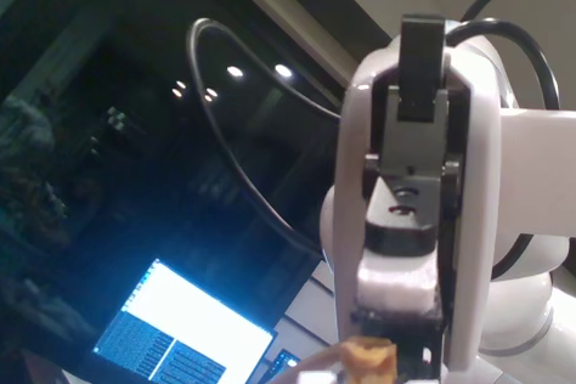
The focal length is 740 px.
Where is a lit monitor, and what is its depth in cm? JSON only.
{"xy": [176, 353], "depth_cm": 217.0}
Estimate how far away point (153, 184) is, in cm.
241.5
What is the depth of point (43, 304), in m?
2.264
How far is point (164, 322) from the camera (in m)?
2.156
